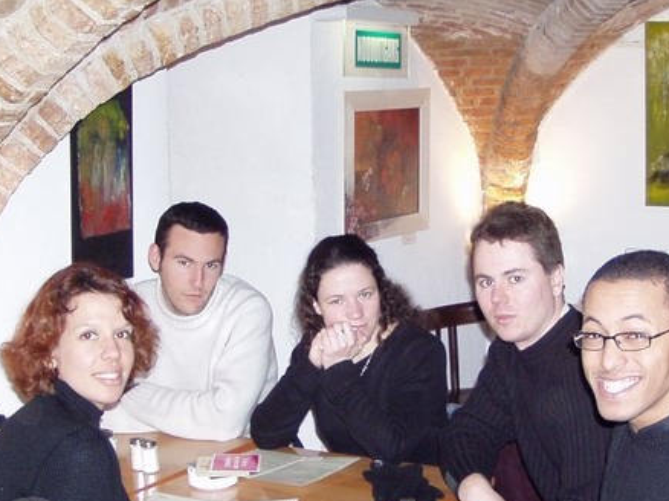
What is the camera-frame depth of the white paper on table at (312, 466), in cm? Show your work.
Opposite edges: (259, 459), (359, 461)
Actual span parallel to the image plane ≈ 32.8 cm
Span in the image = sqrt((359 - 259)^2 + (461 - 459)^2) = 100 px
Focal length ≈ 1260 px
Distance from the camera = focal length * actual span / span in the image = 1260 * 32.8 / 100 = 413.3 cm
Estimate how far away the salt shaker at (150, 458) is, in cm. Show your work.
Opposite edges: (147, 438), (151, 474)
Actual span parallel to the image plane ≈ 11.7 cm
Span in the image = sqrt((151 - 147)^2 + (474 - 438)^2) = 36 px
Distance from the camera = focal length * actual span / span in the image = 1260 * 11.7 / 36 = 409.5 cm
